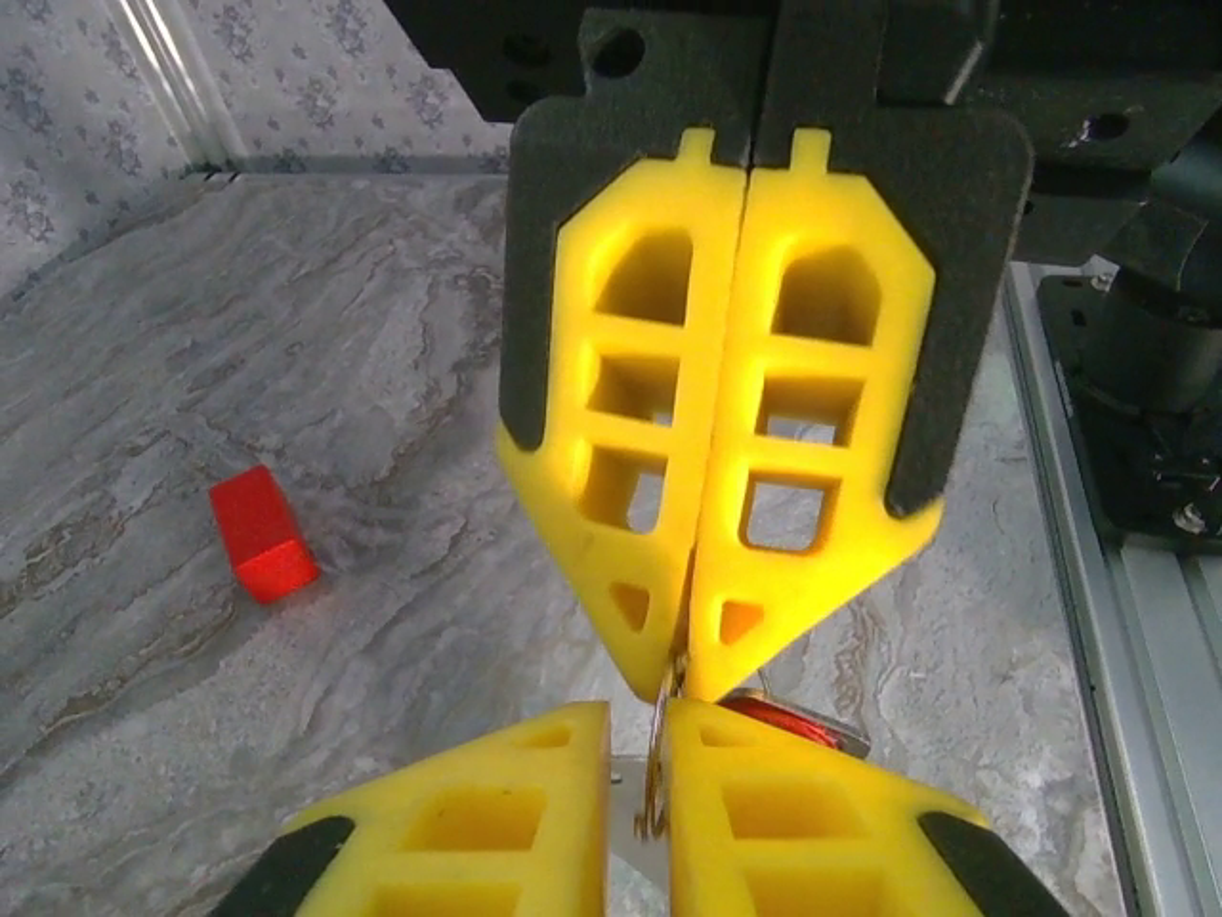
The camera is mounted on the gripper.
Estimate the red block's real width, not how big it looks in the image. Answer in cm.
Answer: 3.0 cm
